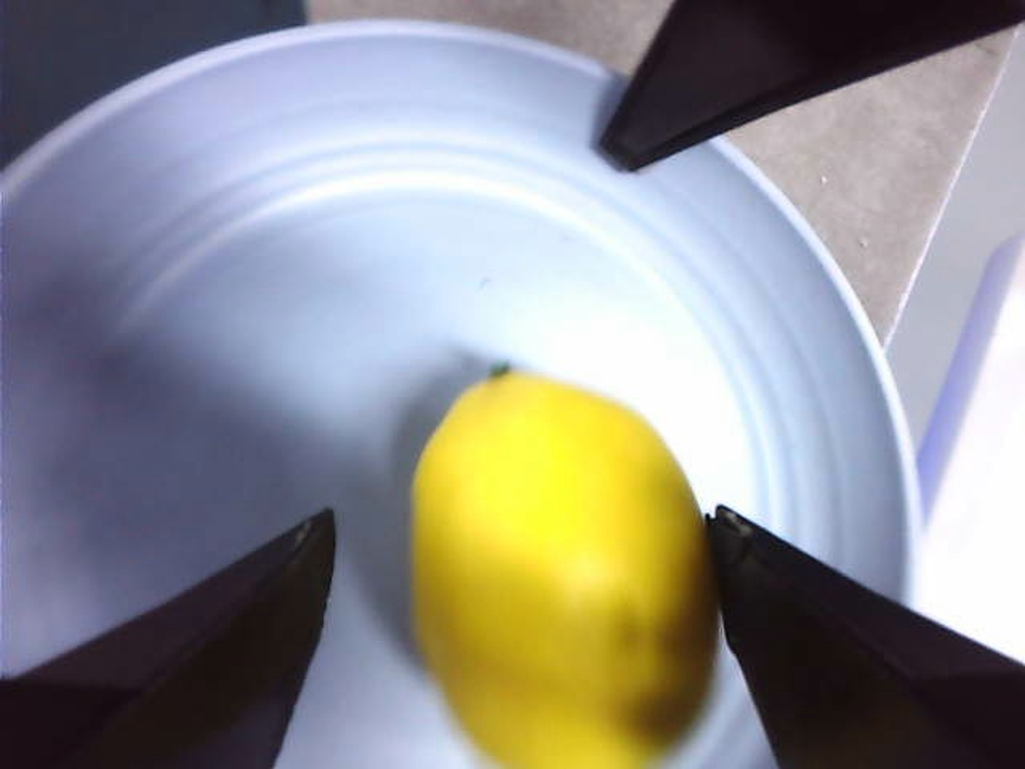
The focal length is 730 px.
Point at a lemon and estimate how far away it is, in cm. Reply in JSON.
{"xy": [564, 596], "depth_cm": 11.3}
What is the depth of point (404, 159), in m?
0.195
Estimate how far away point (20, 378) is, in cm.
15.3
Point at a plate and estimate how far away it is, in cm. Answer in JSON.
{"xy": [290, 239], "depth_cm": 19.3}
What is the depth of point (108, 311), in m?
0.170
